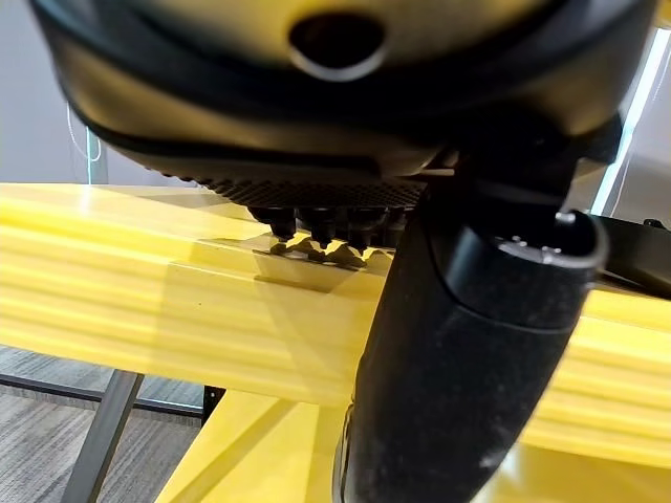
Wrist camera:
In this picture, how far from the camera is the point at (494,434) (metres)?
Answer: Its depth is about 0.068 m.
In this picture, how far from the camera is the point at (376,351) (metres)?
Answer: Its depth is about 0.078 m.
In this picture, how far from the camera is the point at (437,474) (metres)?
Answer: Its depth is about 0.074 m.
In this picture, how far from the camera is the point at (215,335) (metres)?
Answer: Its depth is about 0.105 m.
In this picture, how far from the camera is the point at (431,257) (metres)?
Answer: Its depth is about 0.061 m.
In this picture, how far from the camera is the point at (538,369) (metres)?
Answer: Its depth is about 0.062 m.
